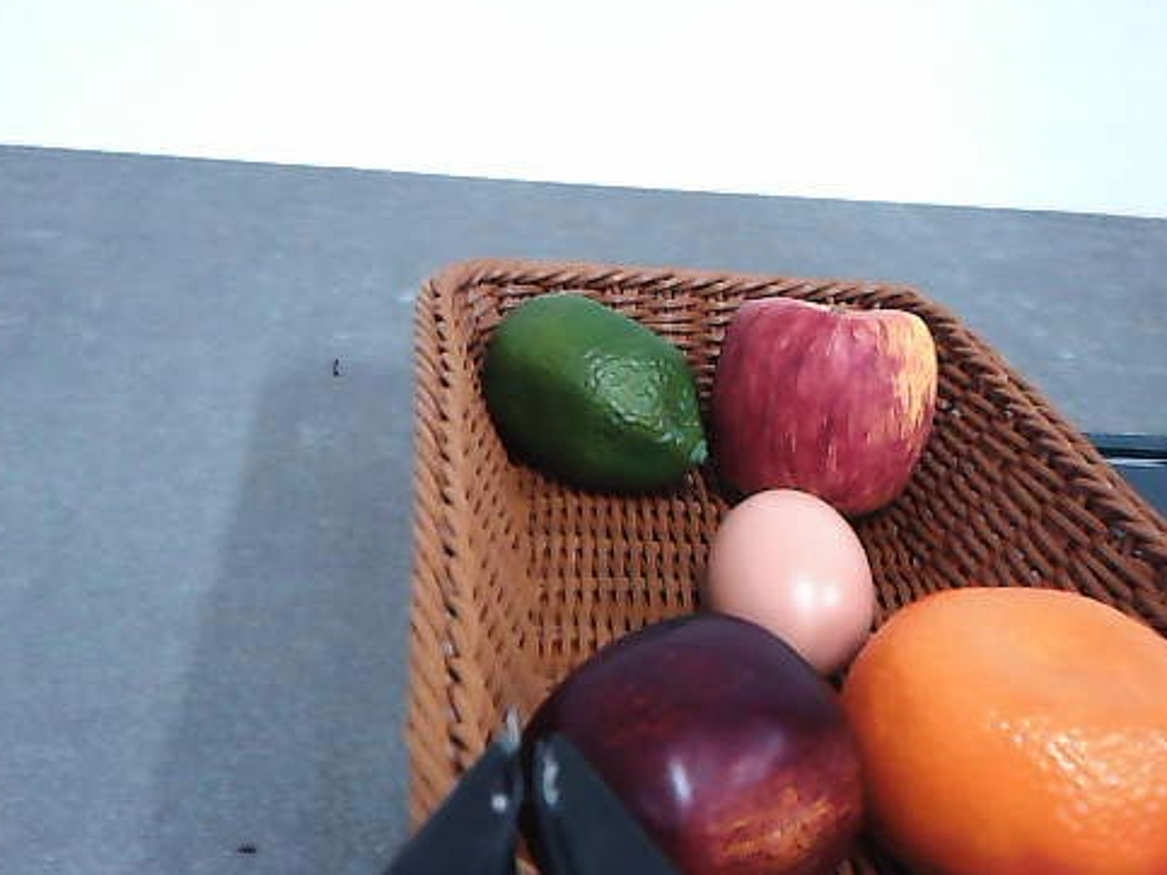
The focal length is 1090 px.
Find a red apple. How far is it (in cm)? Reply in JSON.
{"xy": [827, 390], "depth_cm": 33.2}
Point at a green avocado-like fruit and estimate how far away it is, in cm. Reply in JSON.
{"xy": [590, 395], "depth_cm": 34.8}
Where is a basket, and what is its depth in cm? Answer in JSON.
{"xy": [537, 569], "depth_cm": 33.5}
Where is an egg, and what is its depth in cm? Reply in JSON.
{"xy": [788, 569], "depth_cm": 28.6}
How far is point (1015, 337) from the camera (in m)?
0.56
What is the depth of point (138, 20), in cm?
63.1
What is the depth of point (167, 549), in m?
0.35
